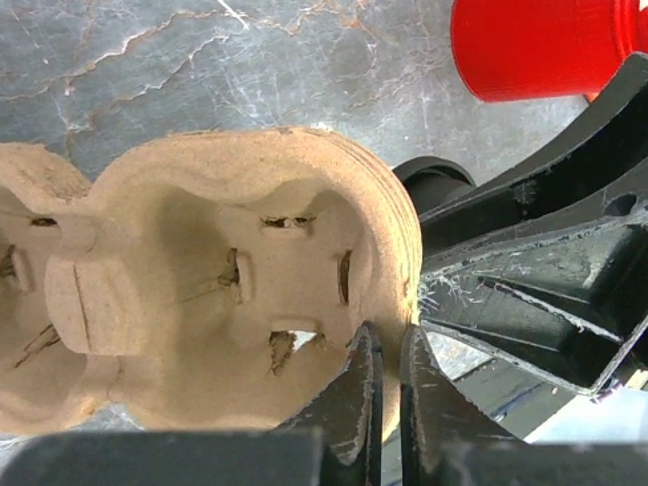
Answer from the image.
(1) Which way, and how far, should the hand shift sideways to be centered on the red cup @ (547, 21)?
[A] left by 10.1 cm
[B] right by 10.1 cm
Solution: B
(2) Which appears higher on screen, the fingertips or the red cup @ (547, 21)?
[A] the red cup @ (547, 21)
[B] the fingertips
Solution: A
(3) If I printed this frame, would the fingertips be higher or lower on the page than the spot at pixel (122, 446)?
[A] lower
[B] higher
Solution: B
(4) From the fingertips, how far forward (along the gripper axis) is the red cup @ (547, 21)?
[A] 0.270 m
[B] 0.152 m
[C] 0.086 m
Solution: A
